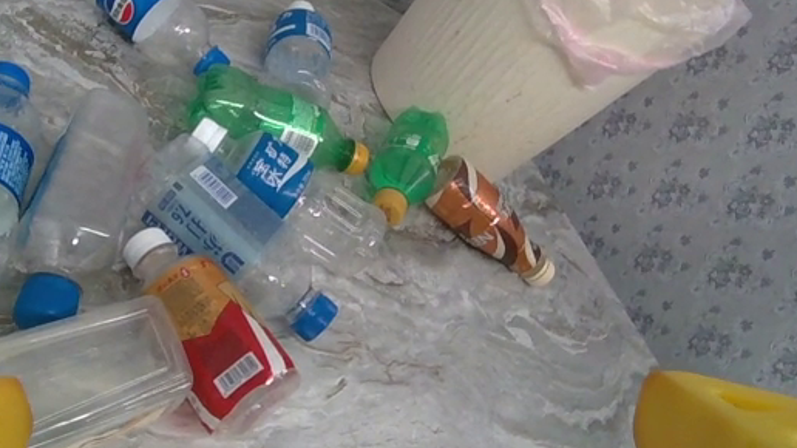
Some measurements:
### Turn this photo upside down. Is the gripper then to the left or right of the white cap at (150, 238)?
left

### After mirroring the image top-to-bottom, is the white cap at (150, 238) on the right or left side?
left

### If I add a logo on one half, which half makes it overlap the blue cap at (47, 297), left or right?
left

